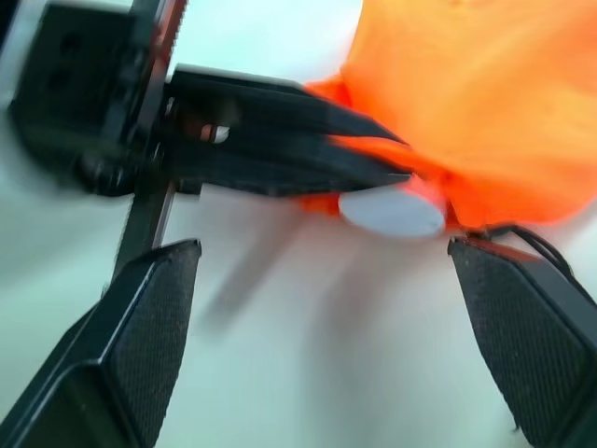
Input: The white tube at pixel [392, 212] is how far from the camera? Measure in cm.
Output: Maybe 11.5 centimeters.
Input: Which has more distance from the camera: the surface at [296, 230] or the surface at [281, 192]?
Output: That would be the surface at [296, 230].
Input: Give the 3D distance separating the white tube at pixel [392, 212] and the surface at [42, 173]. Measure in cm.
Output: roughly 9.9 centimeters
Input: From the camera's viewpoint, is the surface at [307, 421] closer in than the surface at [42, 173]? Answer yes or no.
Output: No
